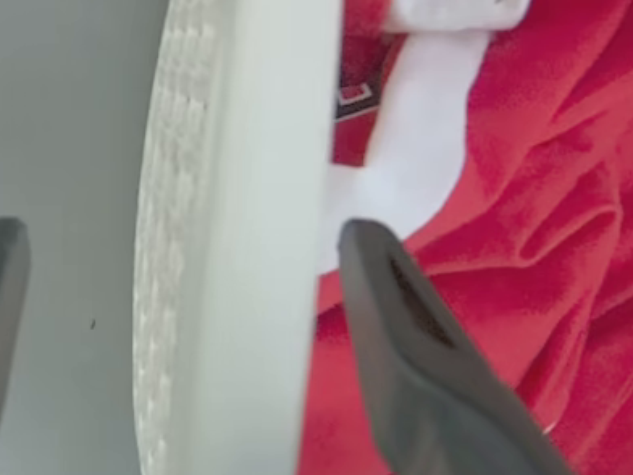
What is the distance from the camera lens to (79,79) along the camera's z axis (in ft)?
0.67

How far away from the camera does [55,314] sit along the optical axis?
219mm

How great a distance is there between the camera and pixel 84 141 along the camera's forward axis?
209 millimetres

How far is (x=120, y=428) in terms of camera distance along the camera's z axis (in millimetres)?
239

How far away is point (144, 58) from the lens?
21.0 centimetres

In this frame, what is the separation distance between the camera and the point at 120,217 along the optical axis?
219 mm

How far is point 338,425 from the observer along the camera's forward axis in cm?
17.7

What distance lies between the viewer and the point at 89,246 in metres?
0.22
